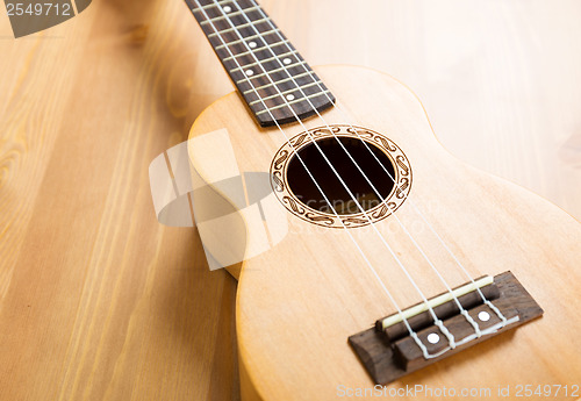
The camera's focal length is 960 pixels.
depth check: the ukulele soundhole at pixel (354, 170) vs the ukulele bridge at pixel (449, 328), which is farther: the ukulele soundhole
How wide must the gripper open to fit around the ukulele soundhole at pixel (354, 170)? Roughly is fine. 71 millimetres
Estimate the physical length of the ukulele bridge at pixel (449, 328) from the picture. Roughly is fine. 77 millimetres
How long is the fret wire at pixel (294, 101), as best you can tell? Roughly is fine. 40 millimetres
